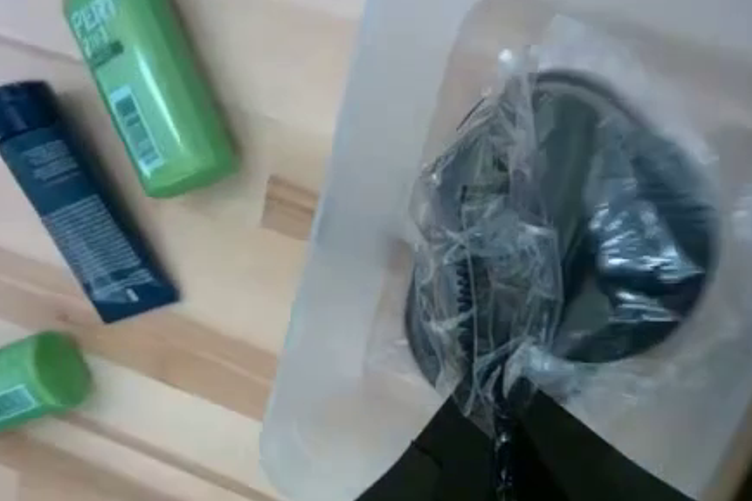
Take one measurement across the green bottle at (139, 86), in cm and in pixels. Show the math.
Actual size: about 3.5 cm
Opposite edges: (106, 102), (194, 62)
Apparent size = sqrt((194 - 106)^2 + (102 - 62)^2) = 97 px
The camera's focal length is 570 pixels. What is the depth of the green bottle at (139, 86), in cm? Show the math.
Distance from the camera = focal length * actual size / apparent size = 570 * 3.5 / 97 = 20.6 cm
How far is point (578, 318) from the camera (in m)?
0.154
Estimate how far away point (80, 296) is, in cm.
26.7
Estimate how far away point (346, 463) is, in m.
0.257
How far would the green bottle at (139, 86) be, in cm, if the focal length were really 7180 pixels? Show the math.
Distance from the camera = focal length * actual size / apparent size = 7180 * 3.5 / 97 = 259.1 cm
